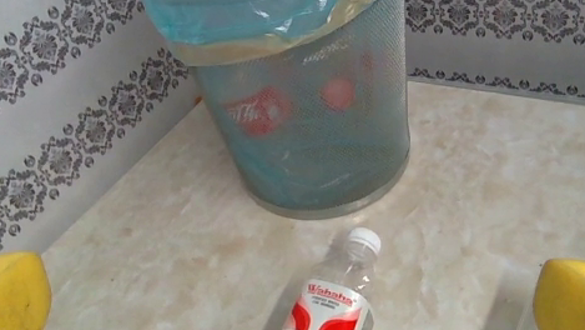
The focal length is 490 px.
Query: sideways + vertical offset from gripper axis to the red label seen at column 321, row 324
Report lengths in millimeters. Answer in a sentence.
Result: The alignment correction needed for the red label seen at column 321, row 324 in the gripper frame is 24 mm right and 245 mm down.
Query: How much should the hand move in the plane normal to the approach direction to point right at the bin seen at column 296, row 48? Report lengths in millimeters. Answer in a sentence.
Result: In the end effector's frame, pointing the fingers straight at the bin seen at column 296, row 48 calls for a shift of 4 mm right and 63 mm down.
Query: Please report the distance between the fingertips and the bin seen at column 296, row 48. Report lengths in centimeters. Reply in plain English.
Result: Straight-line range from the fingertips to the bin seen at column 296, row 48: 31.1 cm.
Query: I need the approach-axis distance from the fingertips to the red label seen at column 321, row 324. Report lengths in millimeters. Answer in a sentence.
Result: The fingertips would draw level with the red label seen at column 321, row 324 after a forward move of 193 mm.
